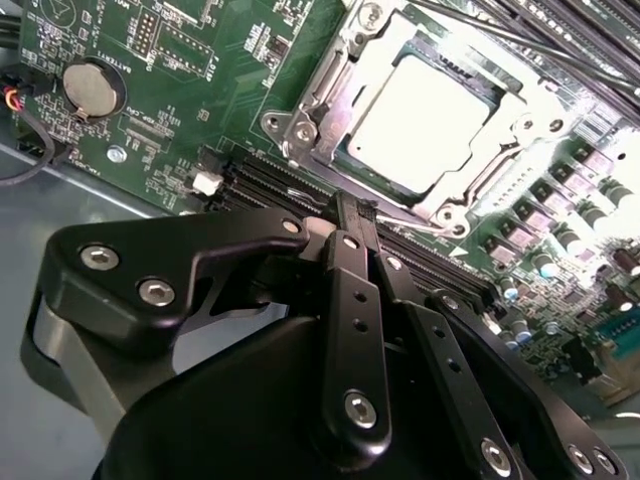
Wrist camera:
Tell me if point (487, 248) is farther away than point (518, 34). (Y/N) Y.
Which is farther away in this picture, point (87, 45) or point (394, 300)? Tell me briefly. Looking at point (87, 45) and point (394, 300), the one further back is point (87, 45).
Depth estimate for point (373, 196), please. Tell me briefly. Point (373, 196) appears at a camera distance of 172 mm.
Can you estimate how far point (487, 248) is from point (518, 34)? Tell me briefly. Point (487, 248) lies at a distance from point (518, 34) of about 88 mm.
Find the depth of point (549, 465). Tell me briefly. The distance from the camera to point (549, 465) is 78 mm.
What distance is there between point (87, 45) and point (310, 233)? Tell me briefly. Straight-line distance, point (87, 45) to point (310, 233): 112 mm.
